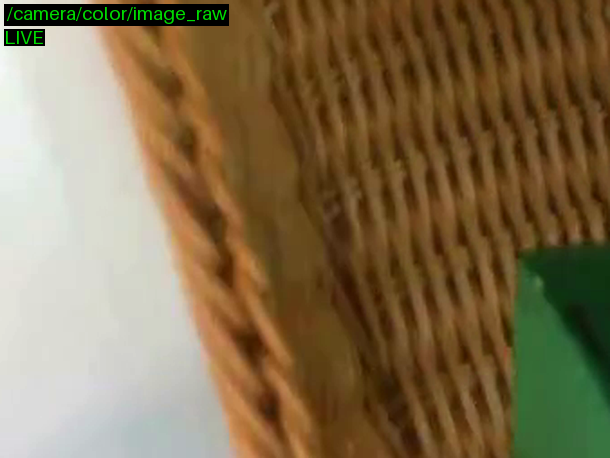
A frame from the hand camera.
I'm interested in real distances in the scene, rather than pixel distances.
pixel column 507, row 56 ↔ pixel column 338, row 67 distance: 1.5 inches.
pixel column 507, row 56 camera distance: 9.8 inches.
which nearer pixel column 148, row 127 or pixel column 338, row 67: Pixel column 148, row 127.
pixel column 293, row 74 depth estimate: 9.7 inches.
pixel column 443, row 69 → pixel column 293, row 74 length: 1.3 inches.
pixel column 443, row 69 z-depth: 9.8 inches.
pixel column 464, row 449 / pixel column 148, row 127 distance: 3.8 inches.
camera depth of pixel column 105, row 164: 9.8 inches.
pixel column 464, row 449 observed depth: 9.1 inches.
